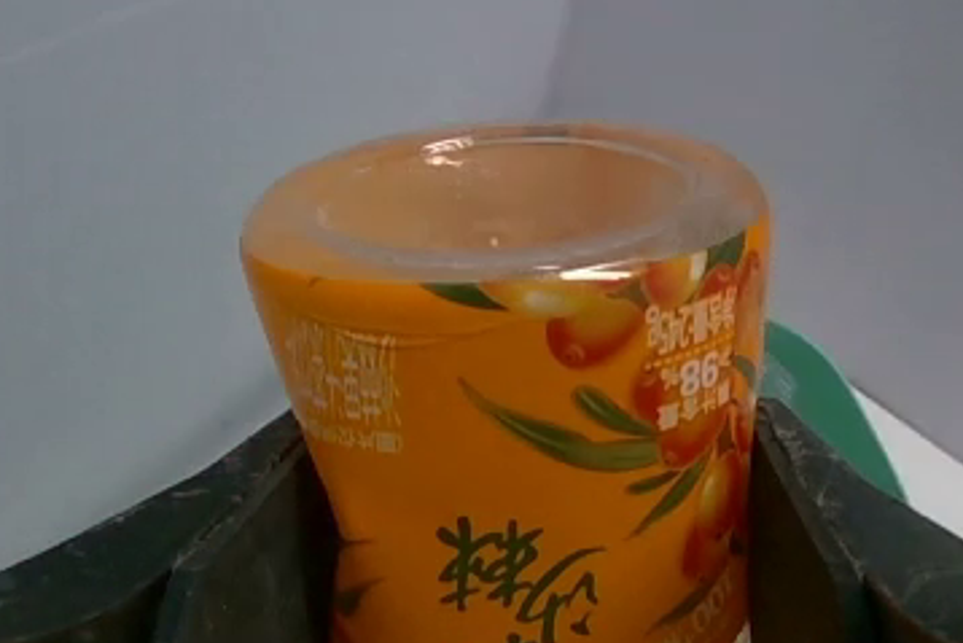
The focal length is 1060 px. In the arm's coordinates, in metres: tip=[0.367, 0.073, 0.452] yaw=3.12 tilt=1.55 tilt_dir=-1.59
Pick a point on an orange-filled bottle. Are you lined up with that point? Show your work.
Orange-filled bottle: at (515, 310)
Where the gripper would land if lowered vertically: (549, 419)
Error right in the picture ≈ -0.015 m
Error up in the picture ≈ -0.022 m, ignoring height (the point only appears above the landing spot because of the viewpoint)
Picture right, in the arm's axes = (cos(yaw), sin(yaw)) = (cos(3.12), sin(3.12)) = (-1.000, 0.022)
Picture up, in the arm's axes = (-sin(yaw), cos(yaw)) = (-0.022, -1.000)
Move = error right × picture right + error up × picture up = -0.015 × (-1.000, 0.022) + (-0.022) × (-0.022, -1.000) = (0.015, 0.022) m
Goal = tip + move = (0.367, 0.073) + (0.015, 0.022) = (0.382, 0.095) m
Length of the move = √(0.015² + 0.022²) = 0.027 m
Lined up (within 0.02 m)? 0.027 ≥ 0.02, so no
